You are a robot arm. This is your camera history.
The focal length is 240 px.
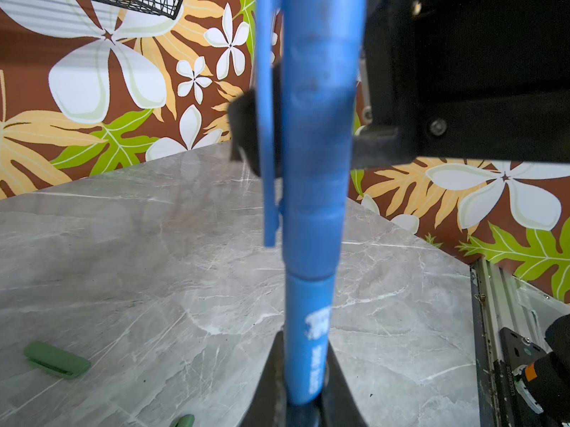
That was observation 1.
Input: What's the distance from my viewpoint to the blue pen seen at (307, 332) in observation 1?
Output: 56 mm
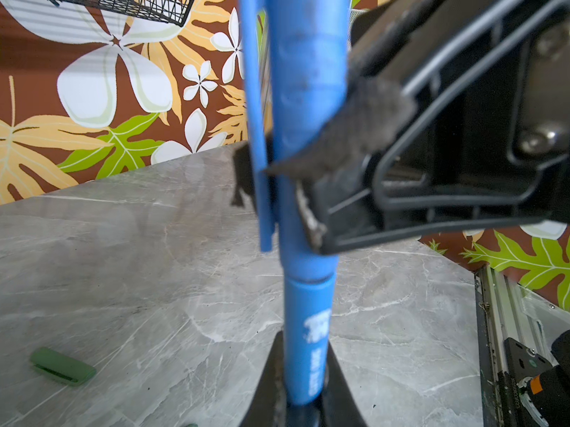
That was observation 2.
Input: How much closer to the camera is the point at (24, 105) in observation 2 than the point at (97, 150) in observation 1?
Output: 109 mm
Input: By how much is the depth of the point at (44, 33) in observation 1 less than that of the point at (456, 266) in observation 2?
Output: 192 mm
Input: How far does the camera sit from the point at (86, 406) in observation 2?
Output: 238 mm
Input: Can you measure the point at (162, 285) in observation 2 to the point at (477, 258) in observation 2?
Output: 685 mm
